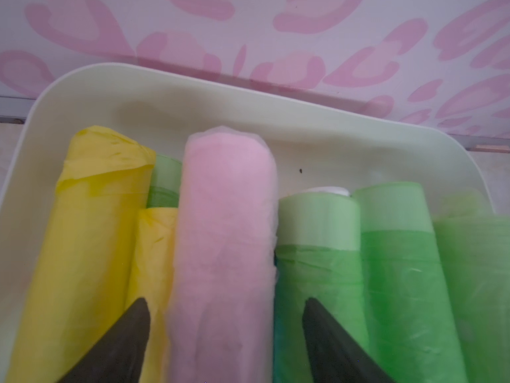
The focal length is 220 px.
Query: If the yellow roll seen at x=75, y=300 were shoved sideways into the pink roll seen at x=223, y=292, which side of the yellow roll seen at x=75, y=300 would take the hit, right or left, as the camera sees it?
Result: right
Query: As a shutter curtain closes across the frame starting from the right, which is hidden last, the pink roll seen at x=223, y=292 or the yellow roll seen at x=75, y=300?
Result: the yellow roll
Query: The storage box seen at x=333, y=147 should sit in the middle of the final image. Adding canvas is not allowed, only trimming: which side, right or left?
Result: left
